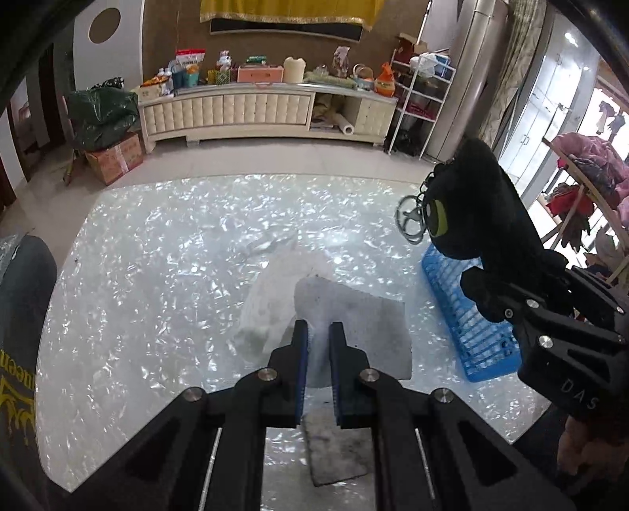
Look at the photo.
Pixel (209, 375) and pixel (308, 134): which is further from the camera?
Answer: pixel (308, 134)
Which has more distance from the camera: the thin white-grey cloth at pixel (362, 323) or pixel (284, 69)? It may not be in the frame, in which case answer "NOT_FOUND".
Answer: pixel (284, 69)
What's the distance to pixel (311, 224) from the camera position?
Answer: 38.6 centimetres
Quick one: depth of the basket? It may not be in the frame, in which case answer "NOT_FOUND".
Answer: 25.2 centimetres
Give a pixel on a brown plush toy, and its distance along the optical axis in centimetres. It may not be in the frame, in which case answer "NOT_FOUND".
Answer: NOT_FOUND
